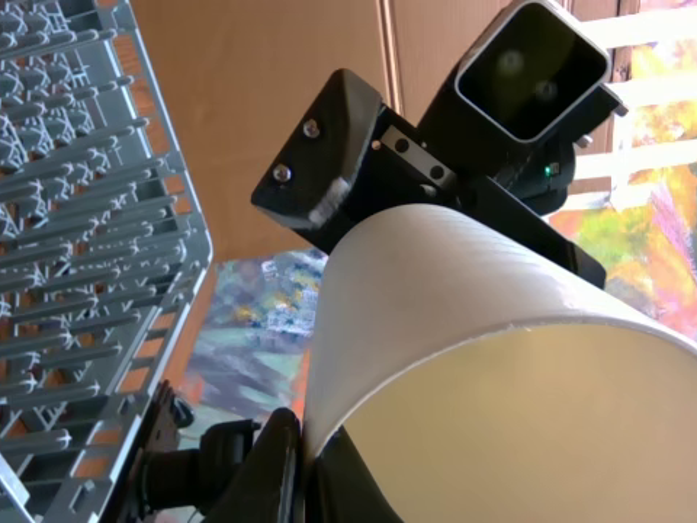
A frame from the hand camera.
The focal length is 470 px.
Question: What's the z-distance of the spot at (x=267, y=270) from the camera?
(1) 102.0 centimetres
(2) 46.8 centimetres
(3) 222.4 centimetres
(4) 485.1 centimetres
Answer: 1

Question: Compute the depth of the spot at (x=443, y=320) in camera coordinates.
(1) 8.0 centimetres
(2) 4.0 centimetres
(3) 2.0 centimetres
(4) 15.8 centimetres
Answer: 1

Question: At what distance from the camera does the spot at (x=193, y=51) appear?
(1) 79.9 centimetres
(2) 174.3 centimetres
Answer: 1

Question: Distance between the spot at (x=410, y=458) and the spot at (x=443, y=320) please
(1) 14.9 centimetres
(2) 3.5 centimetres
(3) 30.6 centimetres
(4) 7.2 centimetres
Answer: 4

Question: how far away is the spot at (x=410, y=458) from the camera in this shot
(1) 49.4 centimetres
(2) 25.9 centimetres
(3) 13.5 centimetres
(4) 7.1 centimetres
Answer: 3

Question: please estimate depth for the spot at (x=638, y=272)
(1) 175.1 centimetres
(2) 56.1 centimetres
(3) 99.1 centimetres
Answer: 3

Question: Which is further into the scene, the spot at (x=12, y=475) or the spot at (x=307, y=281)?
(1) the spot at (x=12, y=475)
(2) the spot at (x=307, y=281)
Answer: 2

